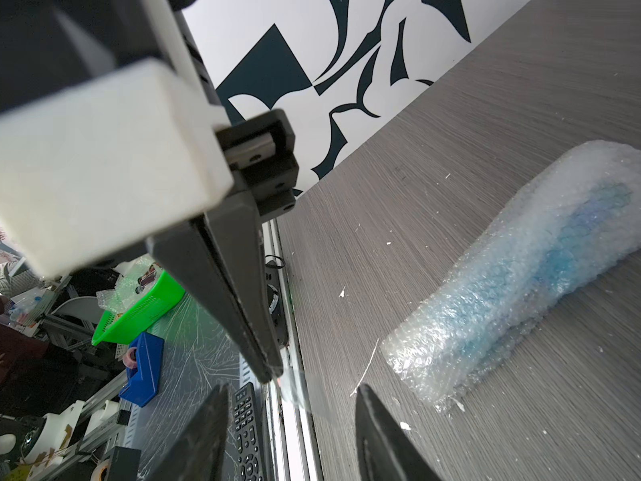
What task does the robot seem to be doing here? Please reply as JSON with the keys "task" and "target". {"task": "possibly reaching to pick up an item", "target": "wrapped bluish item"}
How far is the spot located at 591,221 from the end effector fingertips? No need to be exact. 308mm
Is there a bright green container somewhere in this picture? Yes, on the left
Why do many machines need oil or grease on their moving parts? Lubrication reduces friction and wear so the parts move smoothly and last longer.
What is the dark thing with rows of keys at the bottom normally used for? Typing
